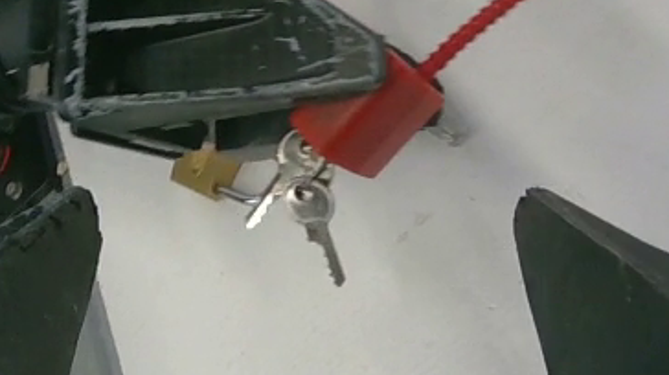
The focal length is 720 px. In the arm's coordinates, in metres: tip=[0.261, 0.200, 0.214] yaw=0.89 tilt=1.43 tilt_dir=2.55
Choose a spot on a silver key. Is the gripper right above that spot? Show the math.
Silver key: at (309, 203)
Where the gripper would land: (567, 363)
Gap right in the picture ≈ -0.020 m
Gap up in the picture ≈ 0.015 m
Picture right, in the arm's axes = (cos(yaw), sin(yaw)) = (cos(0.89), sin(0.89)) = (0.629, 0.777)
Picture up, in the arm's axes = (-sin(yaw), cos(yaw)) = (-0.777, 0.629)
Move = gap right × picture right + gap up × picture up = -0.020 × (0.629, 0.777) + 0.015 × (-0.777, 0.629) = (-0.024, -0.006) m
Target = tip + move = (0.261, 0.200) + (-0.024, -0.006) = (0.237, 0.194) m
Length of the move = √((-0.024)² + (-0.006)²) = 0.025 m
Lined up (within 0.02 m)? 0.025 ≥ 0.02, so no
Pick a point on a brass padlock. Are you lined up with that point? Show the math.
Brass padlock: at (204, 171)
Where the gripper would land: (567, 363)
Gap right in the picture ≈ -0.191 m
Gap up in the picture ≈ 0.127 m
Picture right, in the arm's axes = (cos(yaw), sin(yaw)) = (cos(0.89), sin(0.89)) = (0.629, 0.777)
Picture up, in the arm's axes = (-sin(yaw), cos(yaw)) = (-0.777, 0.629)
Move = gap right × picture right + gap up × picture up = -0.191 × (0.629, 0.777) + 0.127 × (-0.777, 0.629) = (-0.219, -0.069) m
Target = tip + move = (0.261, 0.200) + (-0.219, -0.069) = (0.042, 0.131) m
Length of the move = √((-0.219)² + (-0.069)²) = 0.230 m
Lined up (within 0.02 m)? 0.230 ≥ 0.02, so no
